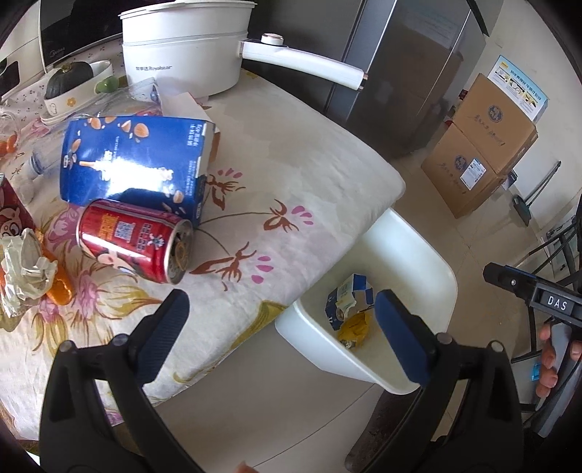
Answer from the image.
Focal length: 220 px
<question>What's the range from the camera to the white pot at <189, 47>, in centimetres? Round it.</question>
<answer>about 21 cm</answer>
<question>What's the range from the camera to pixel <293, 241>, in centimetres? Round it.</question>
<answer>about 20 cm</answer>
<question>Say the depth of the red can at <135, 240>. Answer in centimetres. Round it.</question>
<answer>about 12 cm</answer>
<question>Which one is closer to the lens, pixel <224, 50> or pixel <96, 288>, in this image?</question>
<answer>pixel <96, 288></answer>
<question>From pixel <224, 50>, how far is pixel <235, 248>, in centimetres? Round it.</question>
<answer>about 30 cm</answer>
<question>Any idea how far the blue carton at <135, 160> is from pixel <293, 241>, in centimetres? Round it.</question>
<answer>about 16 cm</answer>
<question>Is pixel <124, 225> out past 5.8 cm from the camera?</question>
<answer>yes</answer>
